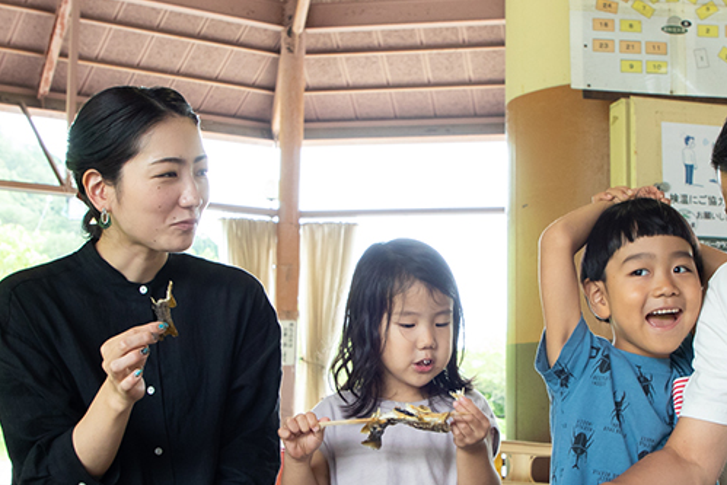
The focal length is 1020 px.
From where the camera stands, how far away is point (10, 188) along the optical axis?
936 centimetres

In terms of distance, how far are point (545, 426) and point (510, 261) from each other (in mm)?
613

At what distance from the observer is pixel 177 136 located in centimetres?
234

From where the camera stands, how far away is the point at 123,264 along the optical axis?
245 centimetres

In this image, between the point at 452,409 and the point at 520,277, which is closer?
the point at 452,409

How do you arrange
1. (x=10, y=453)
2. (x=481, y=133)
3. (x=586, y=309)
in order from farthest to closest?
(x=481, y=133) > (x=586, y=309) > (x=10, y=453)

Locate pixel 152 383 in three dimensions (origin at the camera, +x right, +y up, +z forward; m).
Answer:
(-0.48, -0.32, 2.39)

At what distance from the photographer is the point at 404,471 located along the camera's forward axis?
2478 mm

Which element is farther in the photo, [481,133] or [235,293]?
[481,133]

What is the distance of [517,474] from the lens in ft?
11.7

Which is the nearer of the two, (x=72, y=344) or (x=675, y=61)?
(x=72, y=344)

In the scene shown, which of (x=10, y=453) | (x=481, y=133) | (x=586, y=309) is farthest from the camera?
(x=481, y=133)

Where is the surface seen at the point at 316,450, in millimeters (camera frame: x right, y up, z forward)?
(-110, -501, 2456)

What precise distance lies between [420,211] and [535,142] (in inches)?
285

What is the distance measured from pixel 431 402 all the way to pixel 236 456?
0.49 m

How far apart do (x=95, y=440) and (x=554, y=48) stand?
2156 mm

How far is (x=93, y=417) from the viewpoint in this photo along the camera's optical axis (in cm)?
209

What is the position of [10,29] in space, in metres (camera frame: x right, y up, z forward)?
(-3.25, 1.97, 10.15)

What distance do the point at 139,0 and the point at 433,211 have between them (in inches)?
136

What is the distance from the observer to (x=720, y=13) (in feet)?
10.8

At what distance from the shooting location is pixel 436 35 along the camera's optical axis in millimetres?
9898

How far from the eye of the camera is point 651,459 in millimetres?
1998

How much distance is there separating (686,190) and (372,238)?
28.8ft
